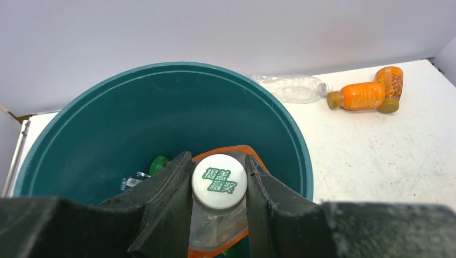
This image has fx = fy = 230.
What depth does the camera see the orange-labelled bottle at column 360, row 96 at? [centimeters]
Around 54 cm.
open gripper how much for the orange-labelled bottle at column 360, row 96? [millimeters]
Around 62 mm.
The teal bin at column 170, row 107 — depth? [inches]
Around 12 in.
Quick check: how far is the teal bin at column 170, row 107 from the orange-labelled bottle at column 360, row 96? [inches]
Around 18 in.
